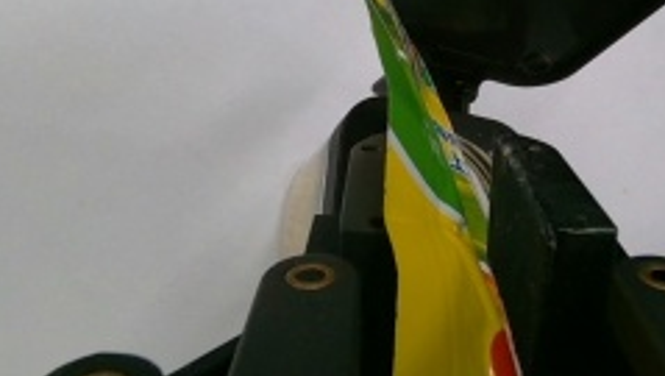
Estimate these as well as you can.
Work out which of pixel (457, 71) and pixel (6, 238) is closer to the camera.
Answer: pixel (457, 71)
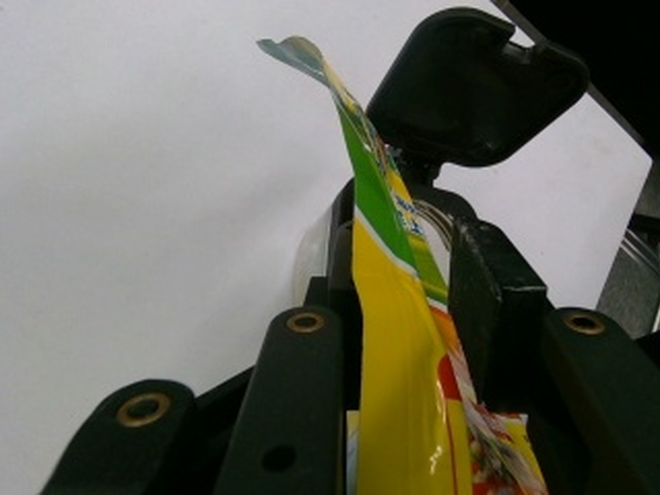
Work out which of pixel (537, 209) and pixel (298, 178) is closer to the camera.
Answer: pixel (298, 178)
